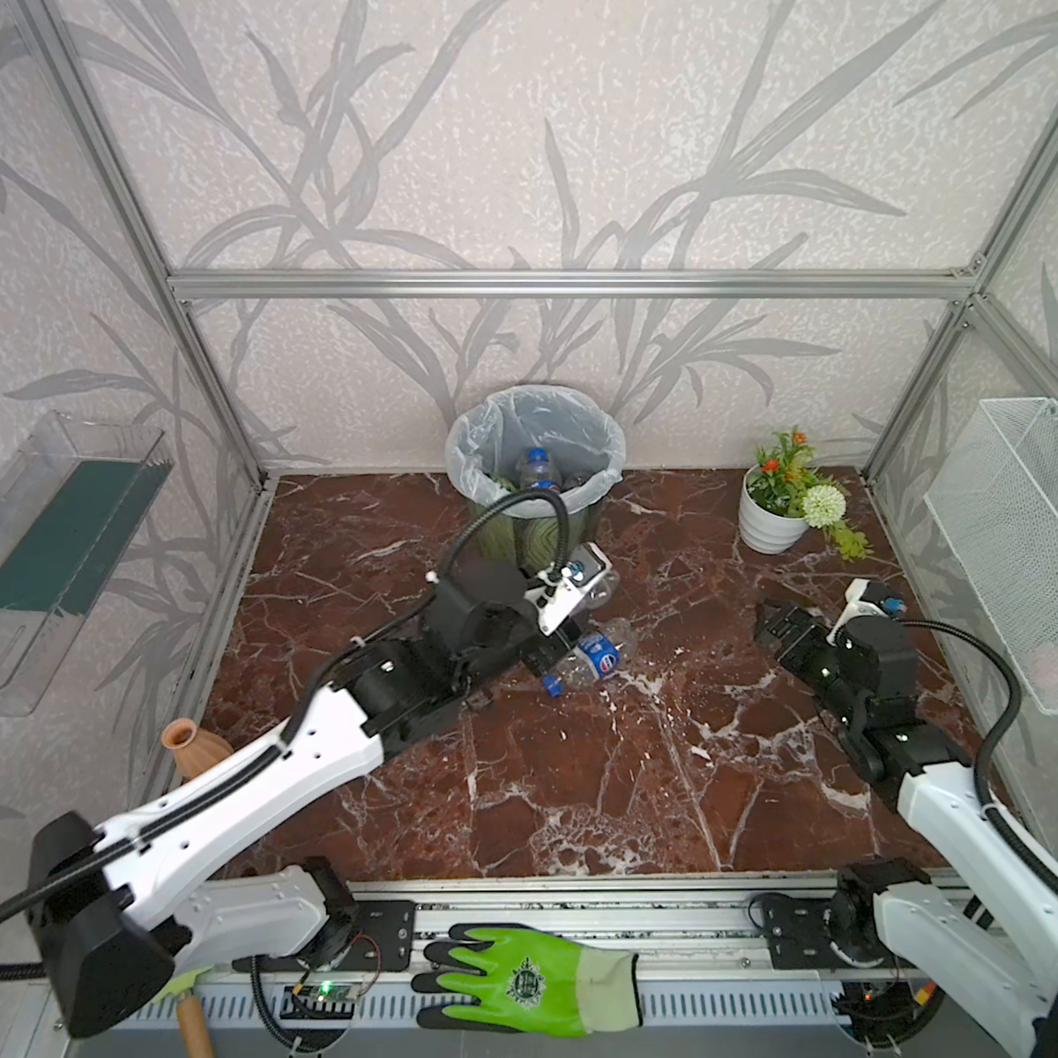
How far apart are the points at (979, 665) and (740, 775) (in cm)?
44.1
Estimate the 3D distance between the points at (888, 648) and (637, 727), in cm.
39.5
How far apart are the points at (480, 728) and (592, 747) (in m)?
0.159
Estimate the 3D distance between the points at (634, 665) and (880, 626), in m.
0.397
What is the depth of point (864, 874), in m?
0.671
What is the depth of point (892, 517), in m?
1.225
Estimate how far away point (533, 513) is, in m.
0.828
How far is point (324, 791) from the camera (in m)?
0.485
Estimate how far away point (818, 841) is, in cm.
82.2
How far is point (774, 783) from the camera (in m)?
0.868
